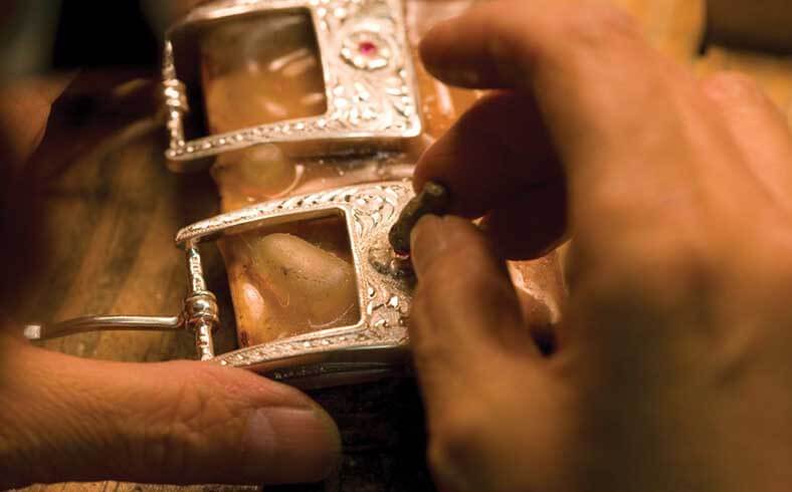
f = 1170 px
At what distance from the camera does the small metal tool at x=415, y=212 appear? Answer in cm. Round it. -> 19cm
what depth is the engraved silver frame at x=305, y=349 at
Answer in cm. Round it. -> 19cm
